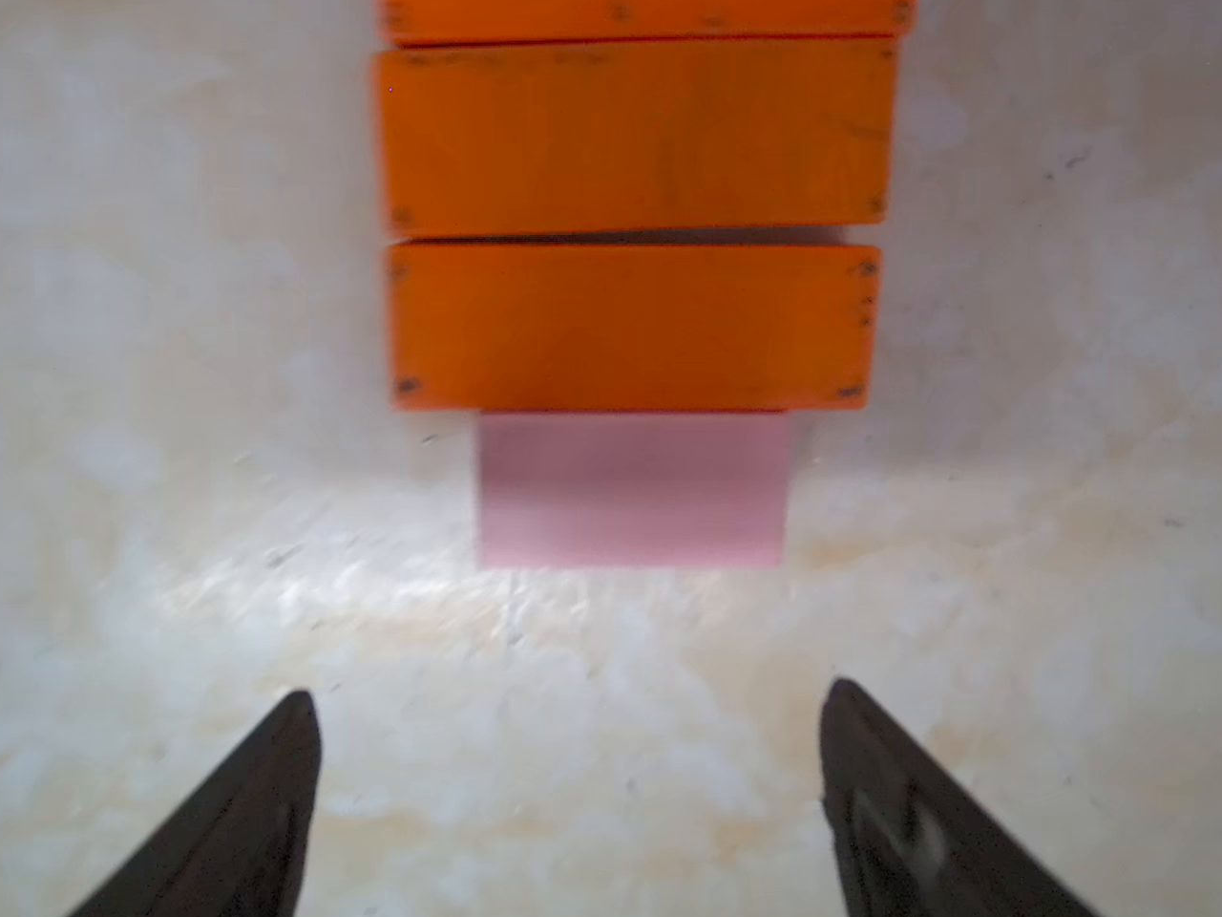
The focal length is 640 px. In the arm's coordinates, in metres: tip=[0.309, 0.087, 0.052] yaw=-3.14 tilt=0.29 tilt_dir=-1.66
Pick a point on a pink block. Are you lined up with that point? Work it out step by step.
Pink block: pixel (635, 490)
Spot straight below the gripper: (549, 581)
Error right in the picture ≈ 0.017 m
Error up in the picture ≈ 0.023 m
Picture right, in the arm's axes = (cos(yaw), sin(yaw)) = (cos(-3.14), sin(-3.14)) = (-1.000, -0.002)
Picture up, in the arm's axes = (-sin(yaw), cos(yaw)) = (0.002, -1.000)
Move = error right × picture right + error up × picture up = 0.017 × (-1.000, -0.002) + 0.023 × (0.002, -1.000) = (-0.017, -0.023) m
Goal = tip + move = (0.309, 0.087) + (-0.017, -0.023) = (0.292, 0.064) m
Length of the move = √((-0.017)² + (-0.023)²) = 0.029 m
Lined up (within 0.02 m)? 0.029 ≥ 0.02, so no
